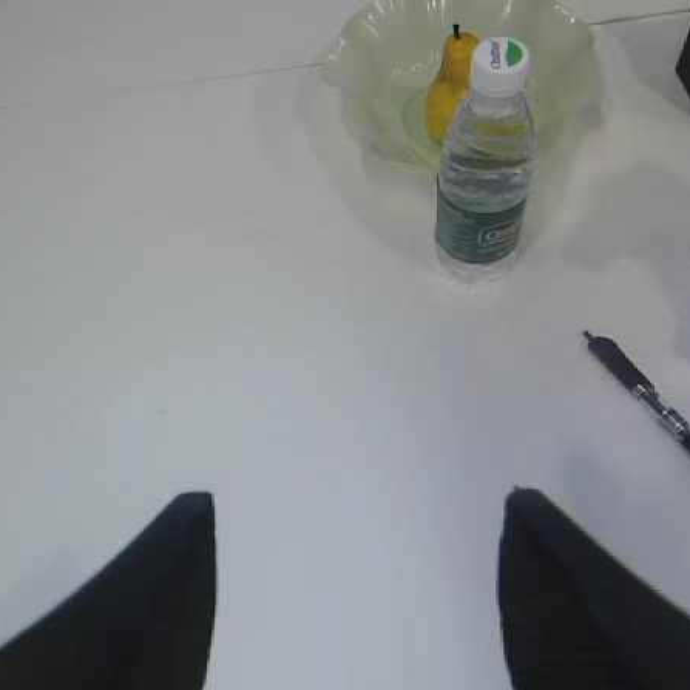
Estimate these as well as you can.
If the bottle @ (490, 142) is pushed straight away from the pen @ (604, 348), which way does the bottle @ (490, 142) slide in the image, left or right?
left
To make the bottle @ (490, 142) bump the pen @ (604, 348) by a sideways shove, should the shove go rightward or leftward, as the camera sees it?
rightward
